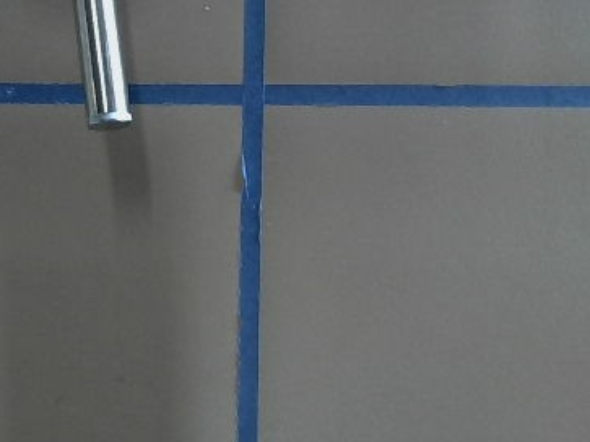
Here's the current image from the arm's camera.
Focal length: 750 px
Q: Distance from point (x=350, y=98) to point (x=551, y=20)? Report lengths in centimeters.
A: Looks like 10.0 centimeters.
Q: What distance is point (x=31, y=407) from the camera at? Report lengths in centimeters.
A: Roughly 36.4 centimeters from the viewpoint.
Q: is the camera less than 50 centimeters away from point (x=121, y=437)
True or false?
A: true
